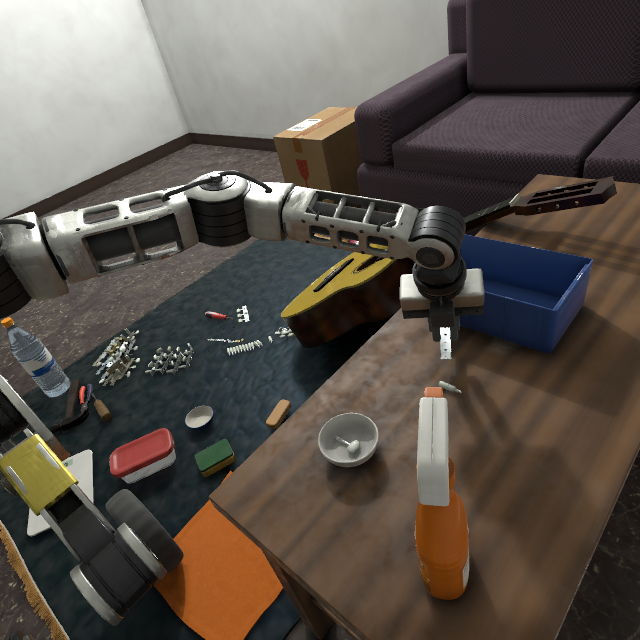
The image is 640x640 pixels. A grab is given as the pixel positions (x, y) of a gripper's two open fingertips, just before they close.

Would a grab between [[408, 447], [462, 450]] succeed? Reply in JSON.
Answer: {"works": true}

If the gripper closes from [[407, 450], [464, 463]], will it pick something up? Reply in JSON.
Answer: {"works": true}

